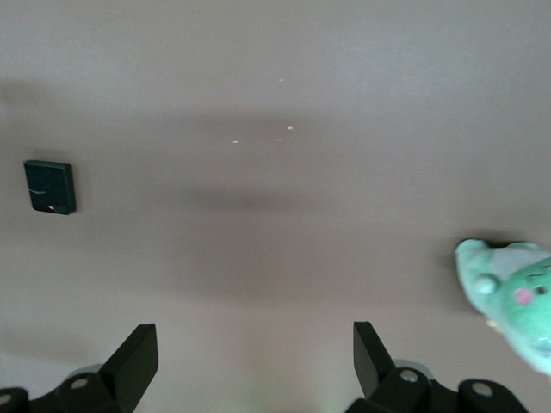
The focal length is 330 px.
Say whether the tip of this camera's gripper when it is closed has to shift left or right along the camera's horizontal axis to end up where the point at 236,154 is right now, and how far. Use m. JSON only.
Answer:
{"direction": "left", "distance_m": 0.048}

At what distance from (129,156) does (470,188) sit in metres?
0.491

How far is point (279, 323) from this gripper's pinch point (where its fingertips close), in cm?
42.3

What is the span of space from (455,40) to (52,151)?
593 millimetres

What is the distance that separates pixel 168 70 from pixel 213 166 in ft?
0.470

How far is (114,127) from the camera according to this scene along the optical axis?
494mm

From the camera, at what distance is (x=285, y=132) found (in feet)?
1.505

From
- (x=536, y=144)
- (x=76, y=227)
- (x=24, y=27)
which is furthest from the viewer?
(x=76, y=227)

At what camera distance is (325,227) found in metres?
0.494

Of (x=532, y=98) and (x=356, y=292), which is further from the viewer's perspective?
(x=356, y=292)

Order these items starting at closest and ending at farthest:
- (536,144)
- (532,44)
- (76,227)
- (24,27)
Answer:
(532,44) → (536,144) → (24,27) → (76,227)

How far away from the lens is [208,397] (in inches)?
25.42

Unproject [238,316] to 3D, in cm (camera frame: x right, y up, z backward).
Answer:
(-6.8, -18.6, -57.1)

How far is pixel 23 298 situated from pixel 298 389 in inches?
21.66

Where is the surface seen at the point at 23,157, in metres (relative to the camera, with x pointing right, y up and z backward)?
(-0.410, 0.081, -0.533)

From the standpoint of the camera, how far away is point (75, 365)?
0.674 metres

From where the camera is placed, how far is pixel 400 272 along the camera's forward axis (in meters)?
0.499

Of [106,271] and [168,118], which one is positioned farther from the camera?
[106,271]

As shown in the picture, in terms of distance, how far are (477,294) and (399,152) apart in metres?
0.205

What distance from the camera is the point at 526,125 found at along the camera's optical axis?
41.0 centimetres

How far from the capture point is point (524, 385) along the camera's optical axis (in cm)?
53.0

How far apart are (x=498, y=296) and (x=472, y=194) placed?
0.453 ft

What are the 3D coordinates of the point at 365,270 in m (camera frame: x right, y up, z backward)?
(0.134, -0.096, -0.507)

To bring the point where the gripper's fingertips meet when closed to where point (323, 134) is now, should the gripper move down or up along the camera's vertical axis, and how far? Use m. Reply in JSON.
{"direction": "up", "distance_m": 0.159}

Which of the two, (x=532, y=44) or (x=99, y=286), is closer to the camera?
(x=532, y=44)

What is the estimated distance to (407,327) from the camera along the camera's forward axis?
52.8 cm

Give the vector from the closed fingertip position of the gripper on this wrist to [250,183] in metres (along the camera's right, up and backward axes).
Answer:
(-0.028, 0.095, -0.326)
